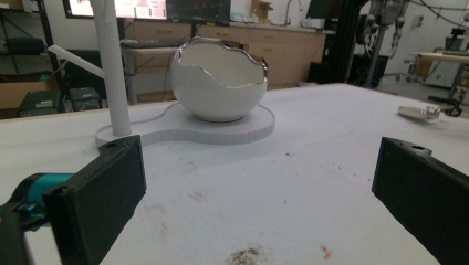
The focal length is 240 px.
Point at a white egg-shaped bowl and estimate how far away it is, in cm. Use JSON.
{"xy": [209, 93], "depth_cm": 29.3}
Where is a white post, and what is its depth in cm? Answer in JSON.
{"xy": [110, 21], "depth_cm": 23.1}
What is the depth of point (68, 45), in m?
2.525
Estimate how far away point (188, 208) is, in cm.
19.5
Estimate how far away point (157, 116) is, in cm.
34.6
